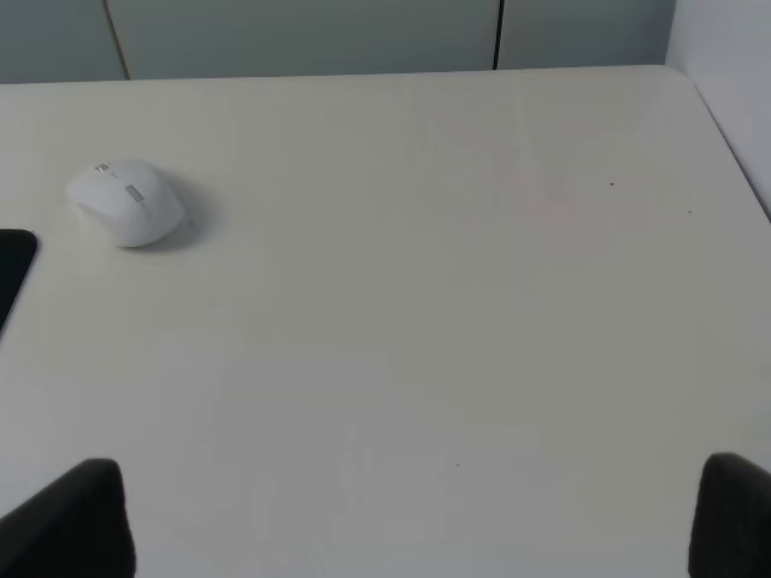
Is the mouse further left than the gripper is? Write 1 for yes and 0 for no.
1

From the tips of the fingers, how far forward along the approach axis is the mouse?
38.0cm

